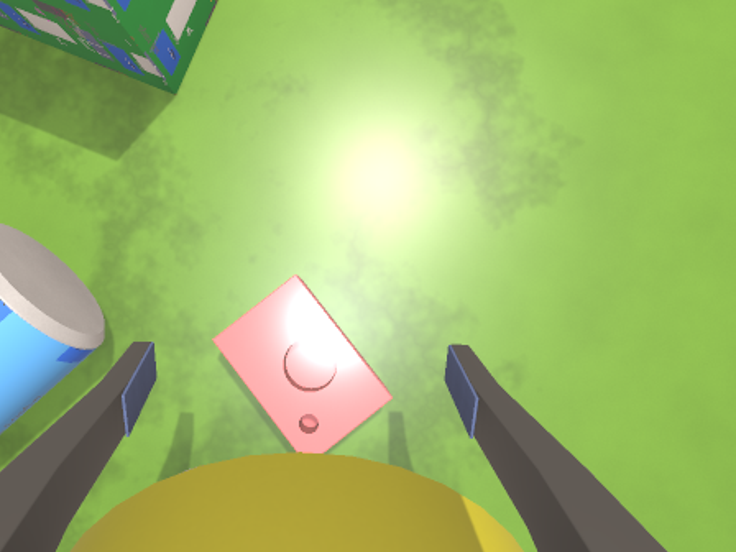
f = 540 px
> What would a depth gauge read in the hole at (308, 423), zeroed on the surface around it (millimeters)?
14 millimeters
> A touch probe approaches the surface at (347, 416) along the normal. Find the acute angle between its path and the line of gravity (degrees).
0 deg
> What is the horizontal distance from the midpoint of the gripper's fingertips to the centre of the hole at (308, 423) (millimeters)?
33 millimeters
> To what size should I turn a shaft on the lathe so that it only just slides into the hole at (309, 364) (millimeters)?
23 millimeters
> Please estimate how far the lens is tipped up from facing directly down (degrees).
5 deg
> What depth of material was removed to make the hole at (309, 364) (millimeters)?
12 millimeters
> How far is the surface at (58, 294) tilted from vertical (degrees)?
0 deg
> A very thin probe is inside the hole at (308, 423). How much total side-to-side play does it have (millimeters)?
8 millimeters
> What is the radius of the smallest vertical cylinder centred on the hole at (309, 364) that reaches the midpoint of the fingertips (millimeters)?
9 millimeters
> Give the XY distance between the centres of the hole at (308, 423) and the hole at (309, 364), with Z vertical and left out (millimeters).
25 millimeters
